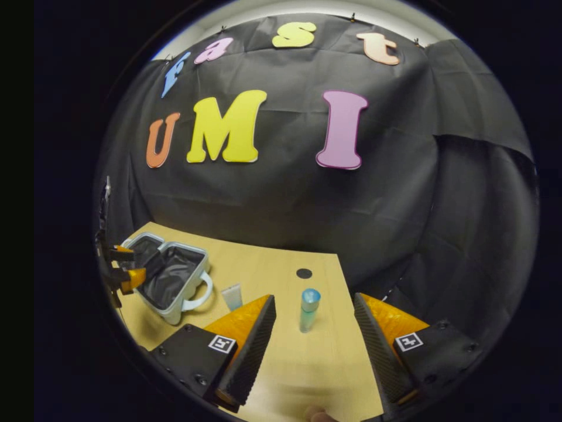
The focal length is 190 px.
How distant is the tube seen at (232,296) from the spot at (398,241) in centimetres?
Around 70.1 cm

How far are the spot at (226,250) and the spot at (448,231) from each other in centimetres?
Around 91.1 cm

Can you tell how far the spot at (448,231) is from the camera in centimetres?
Around 49.3 cm

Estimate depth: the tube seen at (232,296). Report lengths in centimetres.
Around 33.9 cm

